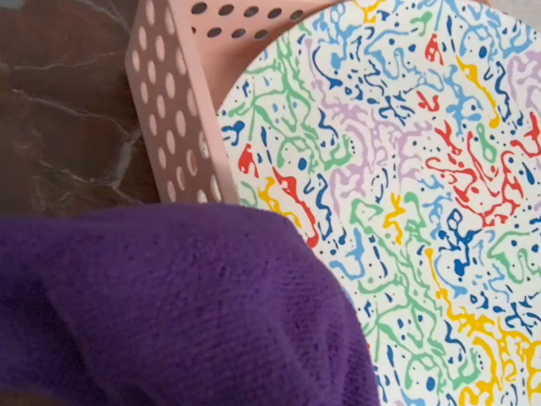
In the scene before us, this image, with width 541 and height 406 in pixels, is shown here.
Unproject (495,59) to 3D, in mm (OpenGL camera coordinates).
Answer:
(127, 75, -244)

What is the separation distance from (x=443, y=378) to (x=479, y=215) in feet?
0.27

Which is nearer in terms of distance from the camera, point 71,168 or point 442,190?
point 71,168

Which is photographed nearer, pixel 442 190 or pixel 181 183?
pixel 181 183

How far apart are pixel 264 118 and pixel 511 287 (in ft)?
0.50

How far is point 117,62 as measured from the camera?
0.705ft

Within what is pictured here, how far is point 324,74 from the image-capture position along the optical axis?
0.23 meters

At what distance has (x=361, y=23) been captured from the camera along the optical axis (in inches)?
9.29

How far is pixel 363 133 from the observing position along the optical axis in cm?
22.9

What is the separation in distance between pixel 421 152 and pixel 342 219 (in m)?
0.06

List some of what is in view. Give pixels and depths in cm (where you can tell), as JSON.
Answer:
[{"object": "purple cloth", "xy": [151, 319]}, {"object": "pink perforated basket", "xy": [179, 45], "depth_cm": 14.7}]

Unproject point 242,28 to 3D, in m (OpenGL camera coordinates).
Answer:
(-0.015, 0.086, -0.228)

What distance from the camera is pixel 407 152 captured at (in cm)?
23.0

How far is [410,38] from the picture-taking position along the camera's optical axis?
24.0 cm

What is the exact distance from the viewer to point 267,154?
219mm

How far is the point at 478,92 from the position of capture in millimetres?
242

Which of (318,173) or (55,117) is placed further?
(318,173)

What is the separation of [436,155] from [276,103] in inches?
3.55
